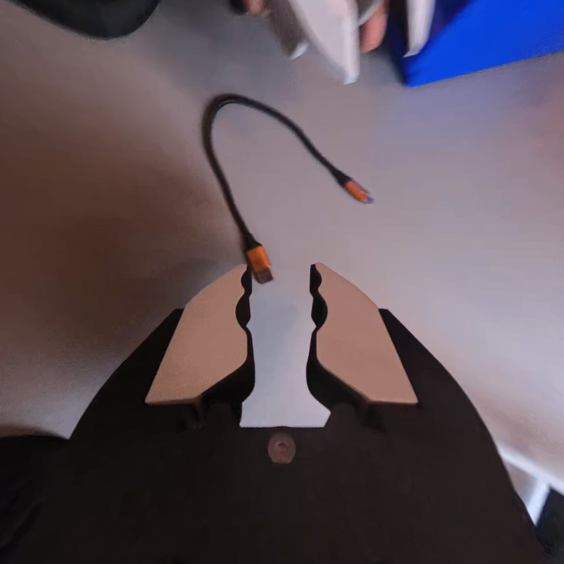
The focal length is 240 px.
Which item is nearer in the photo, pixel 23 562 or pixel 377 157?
pixel 23 562

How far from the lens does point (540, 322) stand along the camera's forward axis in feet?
0.736

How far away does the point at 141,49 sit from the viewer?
0.635ft

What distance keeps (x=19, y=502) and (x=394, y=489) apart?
0.239 metres

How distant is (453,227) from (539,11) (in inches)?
6.08

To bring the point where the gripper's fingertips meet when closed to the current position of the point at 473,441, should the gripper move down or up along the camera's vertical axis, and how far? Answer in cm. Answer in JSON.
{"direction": "down", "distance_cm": 4.5}

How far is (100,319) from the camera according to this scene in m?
0.179

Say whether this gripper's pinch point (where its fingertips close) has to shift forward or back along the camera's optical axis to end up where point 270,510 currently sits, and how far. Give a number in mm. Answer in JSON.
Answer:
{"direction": "back", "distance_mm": 103}

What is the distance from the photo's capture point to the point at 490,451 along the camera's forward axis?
0.172ft

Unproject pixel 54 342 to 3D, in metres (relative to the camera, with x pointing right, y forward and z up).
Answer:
(-0.168, 0.175, -0.045)

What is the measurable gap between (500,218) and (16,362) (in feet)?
1.379

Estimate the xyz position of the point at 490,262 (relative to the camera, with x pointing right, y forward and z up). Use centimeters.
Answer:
(19.5, 22.1, 1.8)

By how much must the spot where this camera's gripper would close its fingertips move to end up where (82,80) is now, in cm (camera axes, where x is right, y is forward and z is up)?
(-15.7, 4.2, 15.1)

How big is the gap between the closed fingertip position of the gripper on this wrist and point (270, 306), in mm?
59

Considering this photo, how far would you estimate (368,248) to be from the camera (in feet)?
0.683

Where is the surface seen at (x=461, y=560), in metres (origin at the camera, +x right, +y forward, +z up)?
(0.028, 0.037, -0.043)

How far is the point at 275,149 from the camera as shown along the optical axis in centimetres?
20.3

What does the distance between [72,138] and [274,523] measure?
0.264 m

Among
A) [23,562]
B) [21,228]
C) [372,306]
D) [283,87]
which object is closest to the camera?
[23,562]

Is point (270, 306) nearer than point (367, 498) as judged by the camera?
No

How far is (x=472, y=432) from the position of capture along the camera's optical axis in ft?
0.183

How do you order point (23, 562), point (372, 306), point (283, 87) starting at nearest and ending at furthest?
point (23, 562)
point (372, 306)
point (283, 87)

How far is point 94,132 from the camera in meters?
0.186

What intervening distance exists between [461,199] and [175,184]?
0.840 ft

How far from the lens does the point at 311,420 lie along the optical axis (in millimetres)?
194

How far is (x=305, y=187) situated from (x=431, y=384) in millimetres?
178

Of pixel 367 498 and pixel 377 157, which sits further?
pixel 377 157
